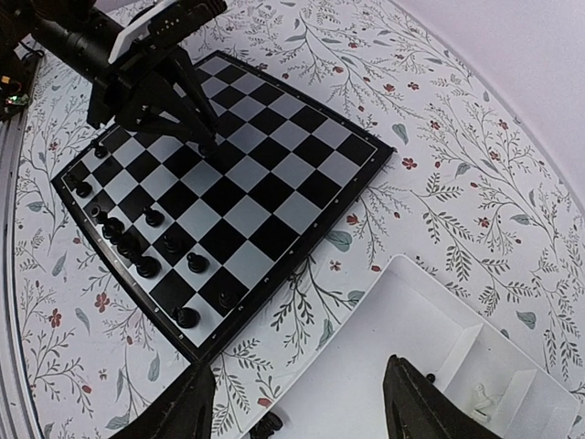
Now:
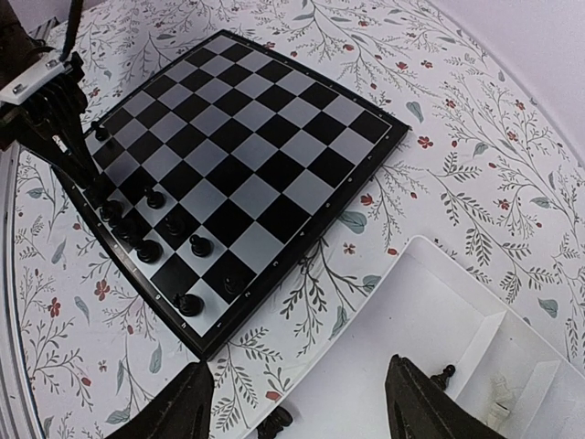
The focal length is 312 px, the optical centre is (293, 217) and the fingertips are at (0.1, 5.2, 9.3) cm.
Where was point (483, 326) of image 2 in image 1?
[461, 338]
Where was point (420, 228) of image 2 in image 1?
[403, 246]
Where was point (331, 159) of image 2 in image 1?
[319, 181]
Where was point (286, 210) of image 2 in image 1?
[276, 230]
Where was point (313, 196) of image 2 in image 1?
[301, 216]
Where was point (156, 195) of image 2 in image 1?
[154, 213]
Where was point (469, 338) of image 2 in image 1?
[448, 349]
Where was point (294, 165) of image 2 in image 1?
[284, 186]
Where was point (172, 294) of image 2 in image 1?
[170, 307]
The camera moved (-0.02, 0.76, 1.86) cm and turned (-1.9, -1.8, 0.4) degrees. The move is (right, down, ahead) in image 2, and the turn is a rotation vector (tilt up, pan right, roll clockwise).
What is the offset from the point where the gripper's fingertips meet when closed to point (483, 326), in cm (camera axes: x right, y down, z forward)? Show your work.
In image 1: (461, 338)
Lens distortion: too large to triangulate
Depth by eye: about 21.8 cm
Right of the camera: about 15.9 cm
Down from the camera: about 9.2 cm
From the fingertips = (right, down, depth) - fingertips = (15.9, 9.2, 21.8) - (0.1, 5.2, 9.3) = (15.8, 4.0, 12.5) cm
Between the fingers? no
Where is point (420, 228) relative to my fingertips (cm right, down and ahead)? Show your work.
In image 1: (403, 246)
Lens distortion: small
With the camera's turn undone = (403, 246) rotated by (1.9, 1.8, -0.4) degrees = (414, 235)
Parallax in y = 235 - 228 = 7 px, too small to triangulate
Depth by eye: about 26.4 cm
Right of the camera: about 11.4 cm
Down from the camera: about 1.0 cm
From the fingertips = (right, down, depth) - fingertips = (11.4, 1.0, 26.4) - (0.1, 5.2, 9.3) = (11.3, -4.2, 17.1) cm
Between the fingers? no
